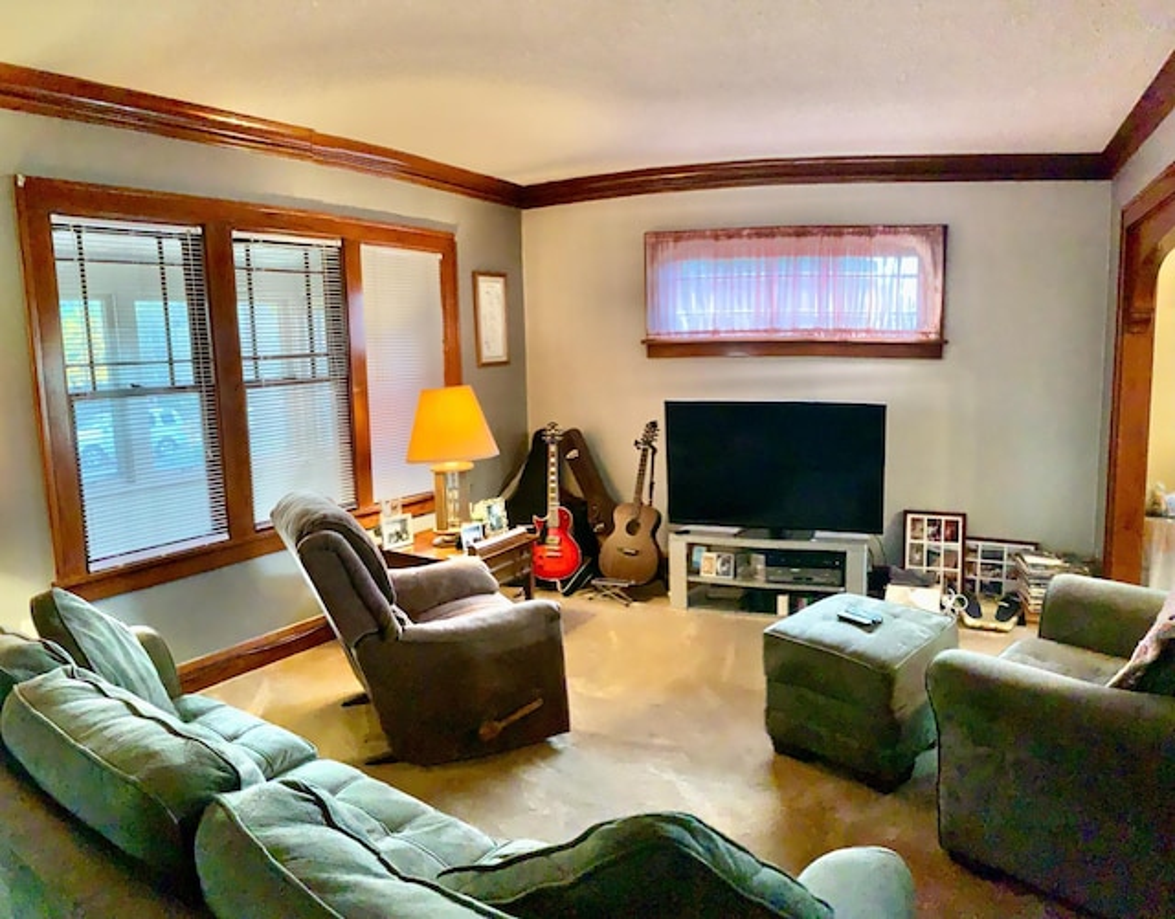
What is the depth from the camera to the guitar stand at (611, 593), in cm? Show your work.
Opposite edges: (589, 584), (633, 600)
Real span parallel to the image plane ≈ 28.0 cm
Apparent span = √((633 - 589)² + (600 - 584)²) = 47 px
Focal length ≈ 880 px
Distance = focal length · real span / apparent span = 880 · 28.0 / 47 = 524.3 cm
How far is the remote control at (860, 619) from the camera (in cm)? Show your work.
Opposite edges: (837, 614), (882, 623)
Real span parallel to the image plane ≈ 16.9 cm
Apparent span = √((882 - 837)² + (623 - 614)²) = 46 px
Distance = focal length · real span / apparent span = 880 · 16.9 / 46 = 323.3 cm
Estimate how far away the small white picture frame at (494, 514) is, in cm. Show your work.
Opposite edges: (492, 498), (492, 535)
Real span parallel to the image plane ≈ 19.5 cm
Apparent span = 535 - 498 = 37 px
Distance = focal length · real span / apparent span = 880 · 19.5 / 37 = 463.8 cm
